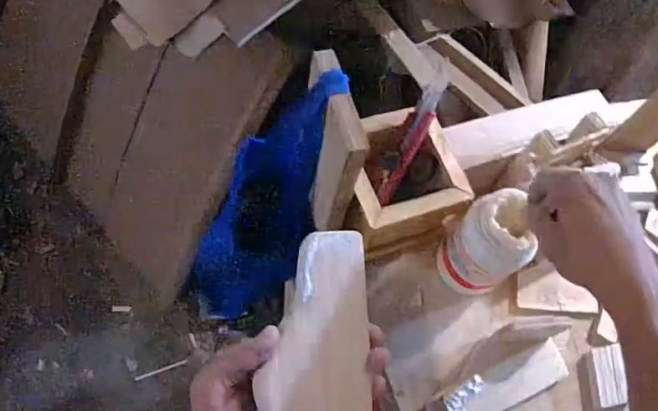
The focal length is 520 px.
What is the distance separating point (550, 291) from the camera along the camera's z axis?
55.1 centimetres

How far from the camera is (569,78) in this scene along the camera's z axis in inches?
48.38

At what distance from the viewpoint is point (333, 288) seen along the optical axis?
336mm

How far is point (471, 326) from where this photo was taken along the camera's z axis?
20.91 inches

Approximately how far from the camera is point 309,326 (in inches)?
12.76

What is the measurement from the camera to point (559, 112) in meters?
0.57

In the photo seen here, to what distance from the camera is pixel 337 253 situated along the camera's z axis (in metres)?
0.34

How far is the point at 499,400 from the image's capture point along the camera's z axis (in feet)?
1.66
